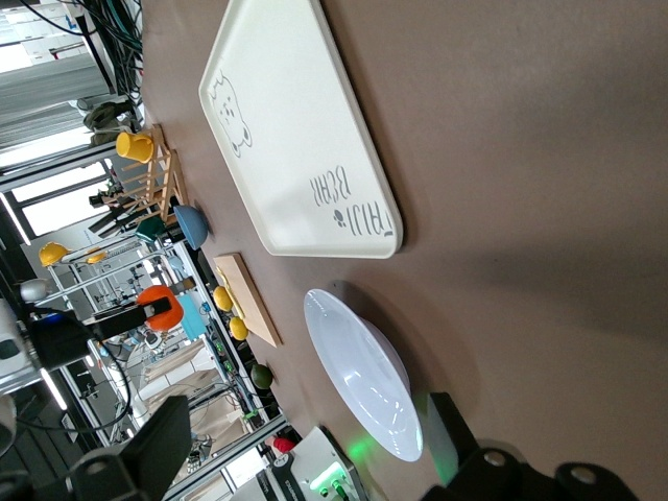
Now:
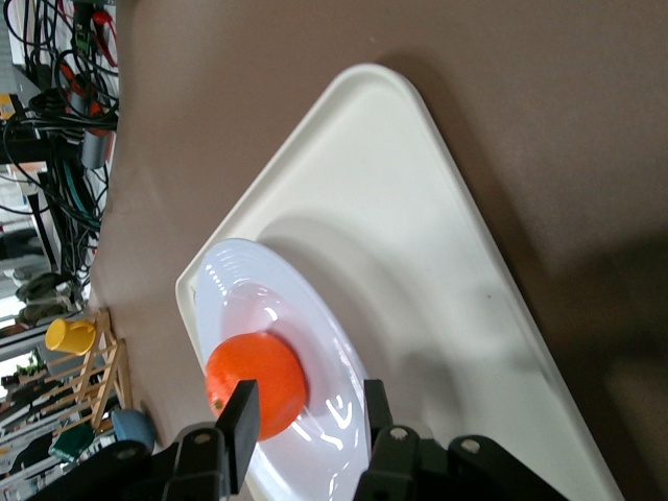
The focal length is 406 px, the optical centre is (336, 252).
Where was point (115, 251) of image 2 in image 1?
[156, 70]
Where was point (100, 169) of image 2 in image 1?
out of view
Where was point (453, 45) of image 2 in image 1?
out of view
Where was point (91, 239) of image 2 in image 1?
[136, 60]
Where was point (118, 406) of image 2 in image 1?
[179, 206]
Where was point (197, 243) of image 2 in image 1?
[209, 57]
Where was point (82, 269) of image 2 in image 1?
[135, 90]
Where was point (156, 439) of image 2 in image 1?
[208, 230]
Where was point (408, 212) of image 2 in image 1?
[303, 24]
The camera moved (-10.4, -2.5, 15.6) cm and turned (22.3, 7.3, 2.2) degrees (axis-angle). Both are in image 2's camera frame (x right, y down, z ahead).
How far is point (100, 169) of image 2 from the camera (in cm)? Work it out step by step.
Same point in image 1: out of view, so can't triangulate
Estimated depth ≈ 65.9 cm
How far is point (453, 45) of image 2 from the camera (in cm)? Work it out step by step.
Same point in image 1: out of view, so can't triangulate
Estimated depth ≈ 15.5 cm
